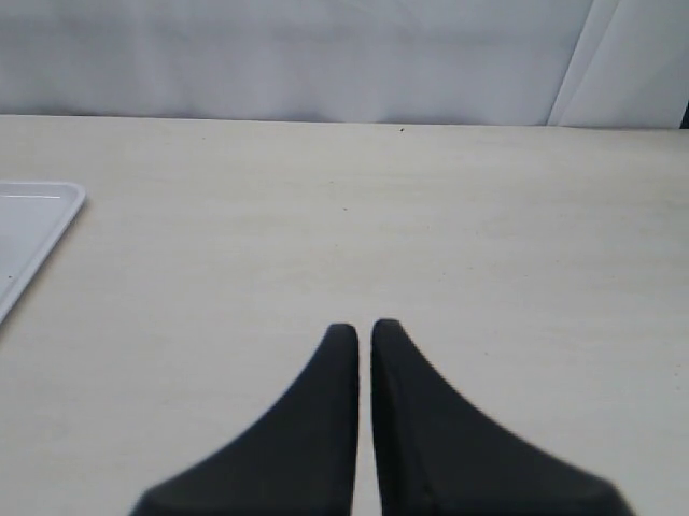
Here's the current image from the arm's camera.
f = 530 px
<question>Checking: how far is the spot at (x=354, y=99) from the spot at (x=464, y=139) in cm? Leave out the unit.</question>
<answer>15.4</answer>
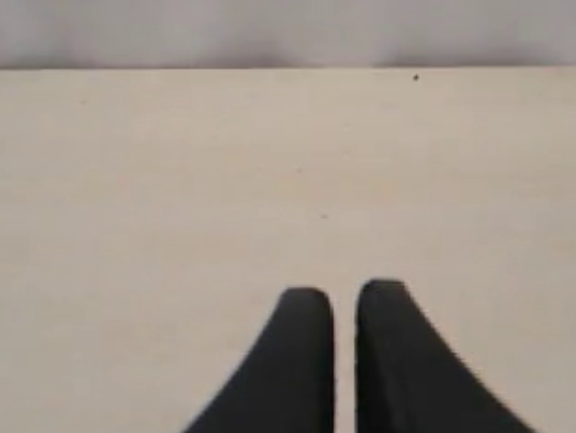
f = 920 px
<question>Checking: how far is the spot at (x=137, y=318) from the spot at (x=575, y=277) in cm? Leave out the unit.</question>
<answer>22.9</answer>
